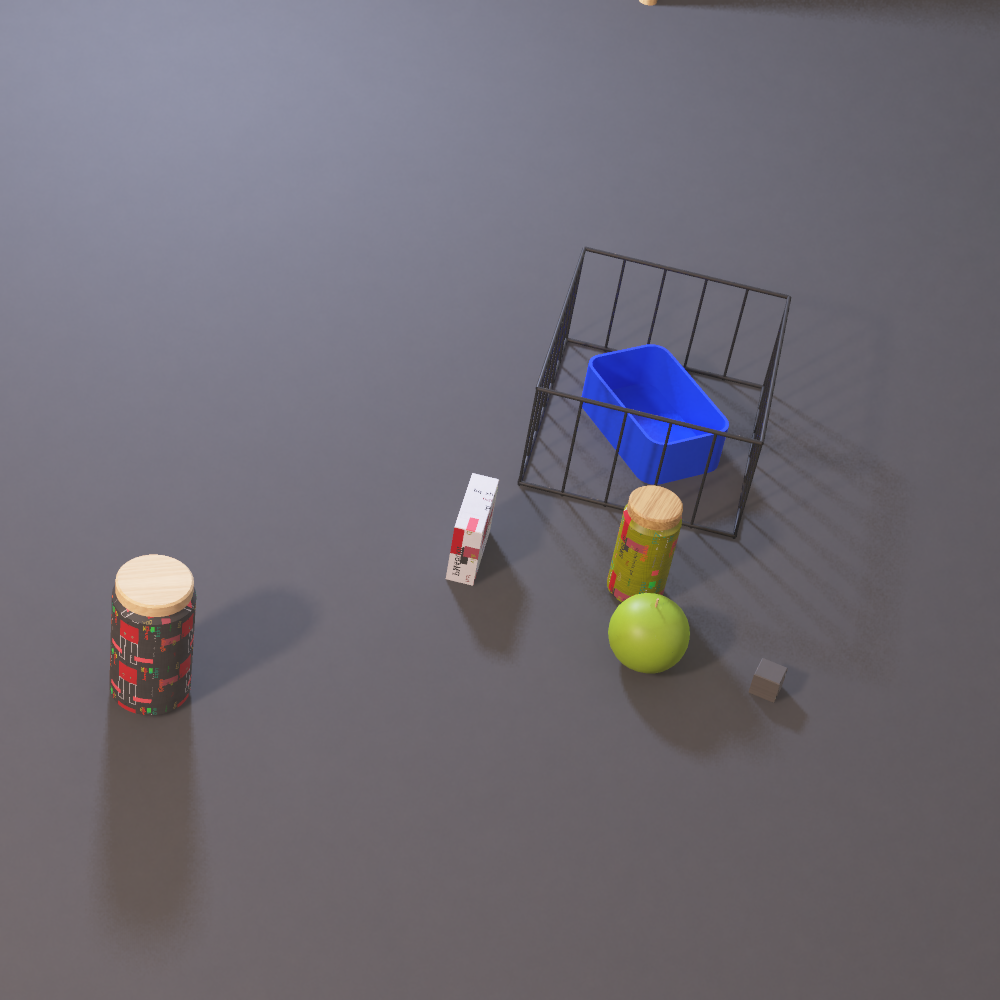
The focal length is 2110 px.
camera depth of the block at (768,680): 6.9 feet
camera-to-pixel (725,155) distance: 9.6 feet
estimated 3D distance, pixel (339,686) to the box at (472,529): 0.7 feet
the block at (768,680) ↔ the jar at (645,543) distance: 0.6 feet
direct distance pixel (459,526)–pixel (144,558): 1.2 feet
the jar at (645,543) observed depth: 7.0 feet
